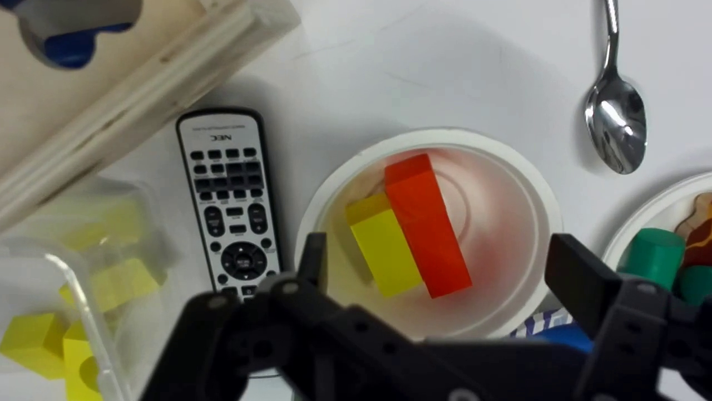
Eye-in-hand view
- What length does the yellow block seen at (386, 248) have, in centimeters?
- My estimate is 6.7 cm.
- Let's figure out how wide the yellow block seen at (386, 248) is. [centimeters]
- Around 2.9 cm across.
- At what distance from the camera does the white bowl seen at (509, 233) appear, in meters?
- 0.261 m from the camera.
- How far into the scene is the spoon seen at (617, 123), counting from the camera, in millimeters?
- Depth: 251 mm.
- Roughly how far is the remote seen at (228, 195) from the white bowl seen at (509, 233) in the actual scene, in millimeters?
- Just about 179 mm.
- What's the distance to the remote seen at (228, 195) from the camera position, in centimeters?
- Maybe 25.5 cm.
